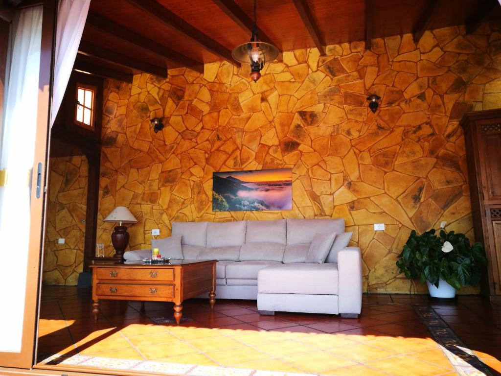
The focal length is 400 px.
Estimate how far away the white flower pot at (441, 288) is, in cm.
460.2
